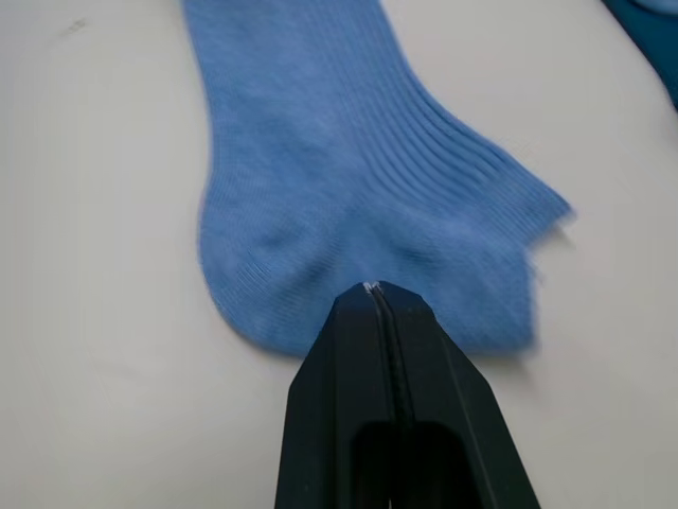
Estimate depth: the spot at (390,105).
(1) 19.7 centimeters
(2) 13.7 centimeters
(2) 13.7 centimeters
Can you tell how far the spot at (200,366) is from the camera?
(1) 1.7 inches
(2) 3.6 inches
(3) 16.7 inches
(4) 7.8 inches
(2) 3.6 inches
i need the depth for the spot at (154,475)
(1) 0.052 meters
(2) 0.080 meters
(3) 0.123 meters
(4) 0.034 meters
(2) 0.080 meters
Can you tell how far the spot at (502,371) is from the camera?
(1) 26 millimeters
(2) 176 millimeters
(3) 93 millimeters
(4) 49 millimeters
(3) 93 millimeters
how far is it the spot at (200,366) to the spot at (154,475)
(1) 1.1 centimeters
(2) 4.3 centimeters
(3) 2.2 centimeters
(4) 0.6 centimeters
(3) 2.2 centimeters
